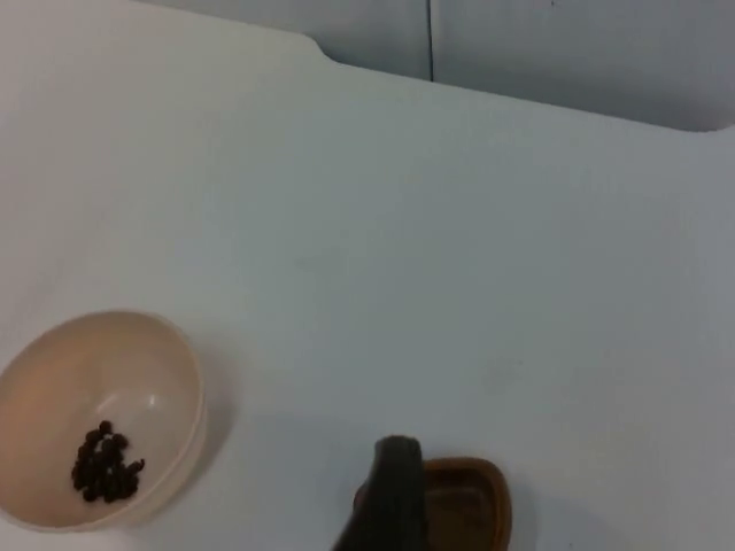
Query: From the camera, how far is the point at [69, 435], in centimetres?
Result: I'd say 49.0cm.
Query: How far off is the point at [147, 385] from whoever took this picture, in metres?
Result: It's 0.505m away.
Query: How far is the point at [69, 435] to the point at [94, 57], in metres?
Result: roughly 0.431m
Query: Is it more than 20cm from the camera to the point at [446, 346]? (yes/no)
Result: yes
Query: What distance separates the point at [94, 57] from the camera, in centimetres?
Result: Its depth is about 73.6cm.
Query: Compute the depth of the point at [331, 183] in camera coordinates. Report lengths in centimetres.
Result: It's 60.5cm away.
